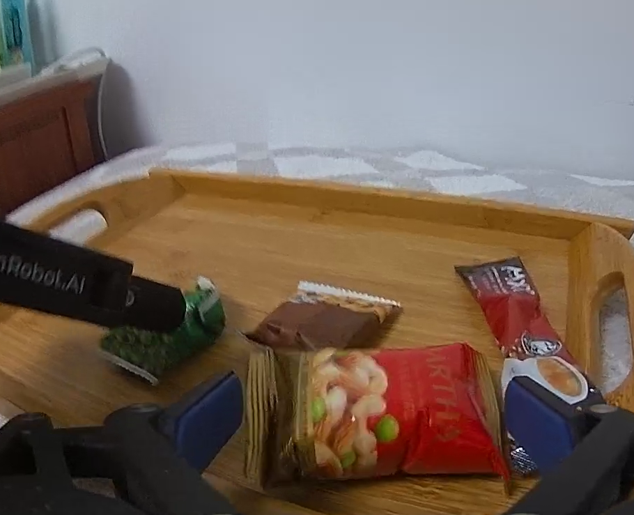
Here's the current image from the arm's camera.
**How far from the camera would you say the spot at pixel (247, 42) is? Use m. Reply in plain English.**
The spot at pixel (247, 42) appears at a camera distance of 0.618 metres.

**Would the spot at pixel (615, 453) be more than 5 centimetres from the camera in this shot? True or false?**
true

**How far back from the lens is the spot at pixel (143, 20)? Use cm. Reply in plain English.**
In camera coordinates, the spot at pixel (143, 20) has a depth of 66.3 centimetres.

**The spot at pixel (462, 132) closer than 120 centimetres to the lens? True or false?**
true

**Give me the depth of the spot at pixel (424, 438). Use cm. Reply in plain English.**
The camera is separated from the spot at pixel (424, 438) by 15.1 centimetres.

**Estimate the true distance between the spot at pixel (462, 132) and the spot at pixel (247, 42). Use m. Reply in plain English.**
The straight-line distance between the spot at pixel (462, 132) and the spot at pixel (247, 42) is 0.292 metres.

